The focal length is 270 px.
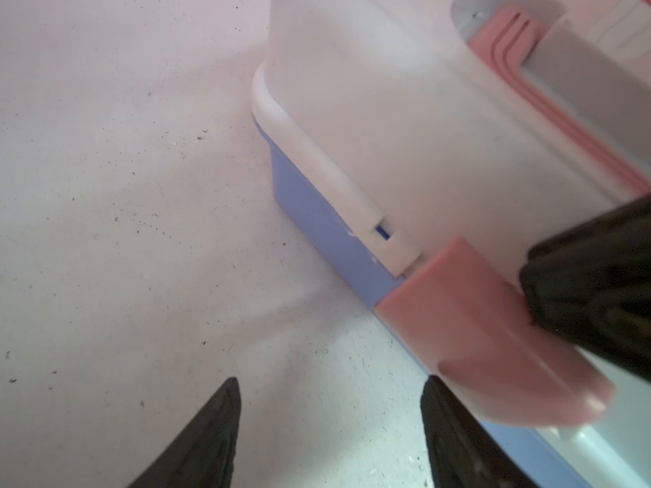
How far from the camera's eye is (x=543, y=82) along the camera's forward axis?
3.88 inches

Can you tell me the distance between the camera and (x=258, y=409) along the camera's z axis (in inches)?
5.69

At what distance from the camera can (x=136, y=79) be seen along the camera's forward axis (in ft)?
0.707

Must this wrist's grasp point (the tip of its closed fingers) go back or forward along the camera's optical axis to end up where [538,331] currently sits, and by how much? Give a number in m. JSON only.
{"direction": "back", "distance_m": 0.025}

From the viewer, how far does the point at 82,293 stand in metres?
0.152

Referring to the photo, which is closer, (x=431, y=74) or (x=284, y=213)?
(x=431, y=74)

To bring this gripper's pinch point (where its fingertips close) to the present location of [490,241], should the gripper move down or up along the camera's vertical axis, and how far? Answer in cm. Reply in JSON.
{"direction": "up", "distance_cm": 5.0}

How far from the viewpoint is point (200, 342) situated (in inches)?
5.99

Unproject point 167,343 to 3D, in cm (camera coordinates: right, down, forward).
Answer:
(-8.5, 5.0, 14.9)

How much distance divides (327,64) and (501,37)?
0.198 feet

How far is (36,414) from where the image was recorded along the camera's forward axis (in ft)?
0.426

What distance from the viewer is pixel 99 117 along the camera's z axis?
0.646 ft

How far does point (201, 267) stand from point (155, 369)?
0.055m

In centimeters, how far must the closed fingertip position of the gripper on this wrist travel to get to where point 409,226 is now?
6.3

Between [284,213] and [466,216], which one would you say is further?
[284,213]

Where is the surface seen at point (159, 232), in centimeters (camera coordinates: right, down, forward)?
(-10.3, -0.7, 17.2)

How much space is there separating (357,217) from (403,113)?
41 millimetres

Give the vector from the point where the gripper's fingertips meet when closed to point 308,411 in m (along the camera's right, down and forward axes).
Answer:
(-0.010, 0.034, 0.053)

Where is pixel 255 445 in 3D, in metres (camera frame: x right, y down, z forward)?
(-0.035, 0.094, 0.138)

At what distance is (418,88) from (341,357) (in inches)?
5.34

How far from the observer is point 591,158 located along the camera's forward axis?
2.47 inches

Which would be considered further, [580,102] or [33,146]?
[33,146]

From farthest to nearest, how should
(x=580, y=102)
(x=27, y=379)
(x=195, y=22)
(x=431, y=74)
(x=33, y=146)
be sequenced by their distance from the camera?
1. (x=195, y=22)
2. (x=33, y=146)
3. (x=27, y=379)
4. (x=580, y=102)
5. (x=431, y=74)

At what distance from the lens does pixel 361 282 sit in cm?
15.7

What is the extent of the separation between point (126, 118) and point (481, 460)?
0.262 metres

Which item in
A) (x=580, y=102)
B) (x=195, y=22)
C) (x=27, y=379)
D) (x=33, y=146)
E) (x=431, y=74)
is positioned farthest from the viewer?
(x=195, y=22)

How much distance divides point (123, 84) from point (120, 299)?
0.160m
